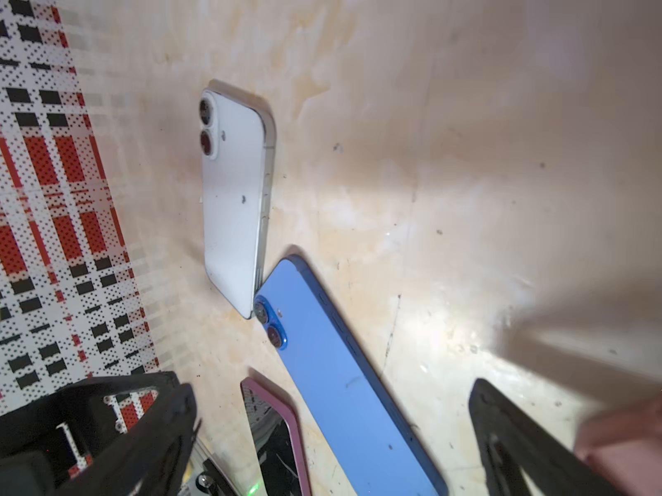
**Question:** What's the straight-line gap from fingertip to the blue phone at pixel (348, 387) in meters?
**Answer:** 0.070

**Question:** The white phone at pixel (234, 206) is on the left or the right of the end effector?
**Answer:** left

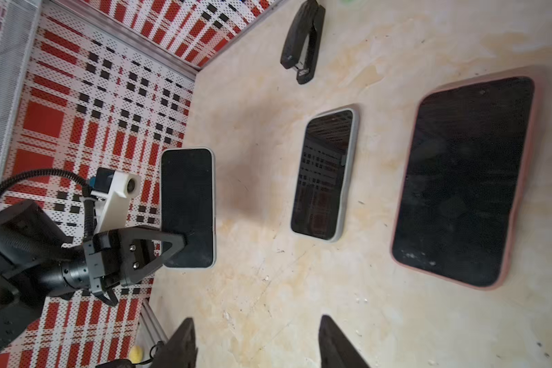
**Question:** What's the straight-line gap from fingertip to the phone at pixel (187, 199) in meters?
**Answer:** 0.233

